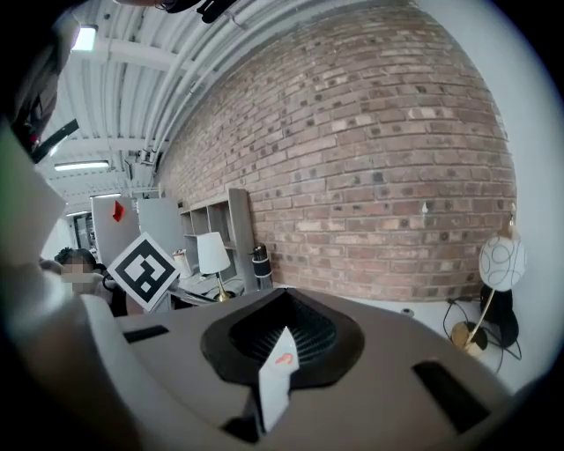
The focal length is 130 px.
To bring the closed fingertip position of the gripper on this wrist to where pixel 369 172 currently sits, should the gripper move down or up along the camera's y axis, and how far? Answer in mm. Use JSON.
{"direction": "up", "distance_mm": 247}

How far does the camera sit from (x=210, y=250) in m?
0.57

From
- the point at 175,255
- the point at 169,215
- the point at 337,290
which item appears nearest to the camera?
the point at 337,290

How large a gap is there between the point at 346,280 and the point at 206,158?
1.35 meters

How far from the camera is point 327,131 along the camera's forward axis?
48.9cm

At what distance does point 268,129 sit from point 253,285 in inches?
35.73

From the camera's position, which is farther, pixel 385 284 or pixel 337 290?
pixel 337 290

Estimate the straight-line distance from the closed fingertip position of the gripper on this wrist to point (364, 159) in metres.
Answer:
0.54

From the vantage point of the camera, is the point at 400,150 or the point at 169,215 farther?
the point at 169,215

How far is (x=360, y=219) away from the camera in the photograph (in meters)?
0.49

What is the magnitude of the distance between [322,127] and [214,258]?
766 millimetres

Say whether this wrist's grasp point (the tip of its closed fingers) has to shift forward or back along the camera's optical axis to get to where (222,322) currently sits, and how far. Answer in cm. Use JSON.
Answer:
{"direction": "back", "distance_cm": 5.2}

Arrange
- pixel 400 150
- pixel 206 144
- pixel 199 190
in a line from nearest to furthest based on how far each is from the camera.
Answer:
pixel 400 150 < pixel 206 144 < pixel 199 190

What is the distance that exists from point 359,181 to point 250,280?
2.502 feet

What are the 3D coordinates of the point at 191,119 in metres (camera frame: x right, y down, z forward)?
(-1.103, -1.227, 1.136)

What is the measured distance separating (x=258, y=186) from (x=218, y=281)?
0.56 m

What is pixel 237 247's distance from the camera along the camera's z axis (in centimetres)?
69.2

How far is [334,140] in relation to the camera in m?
0.48

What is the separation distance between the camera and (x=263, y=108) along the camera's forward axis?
628 mm

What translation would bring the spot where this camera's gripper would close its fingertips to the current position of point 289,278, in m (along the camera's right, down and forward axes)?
(0.030, 0.259, 0.613)

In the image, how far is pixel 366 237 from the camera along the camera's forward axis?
48.3 cm

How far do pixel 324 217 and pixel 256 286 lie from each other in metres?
0.60

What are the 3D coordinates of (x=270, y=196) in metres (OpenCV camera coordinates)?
(-0.077, -0.142, 0.698)

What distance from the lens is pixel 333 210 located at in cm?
54.0

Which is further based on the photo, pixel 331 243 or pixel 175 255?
pixel 175 255

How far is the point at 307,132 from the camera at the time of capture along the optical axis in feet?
1.75

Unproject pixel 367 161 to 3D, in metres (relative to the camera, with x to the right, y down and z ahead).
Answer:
(0.310, -0.236, 0.435)
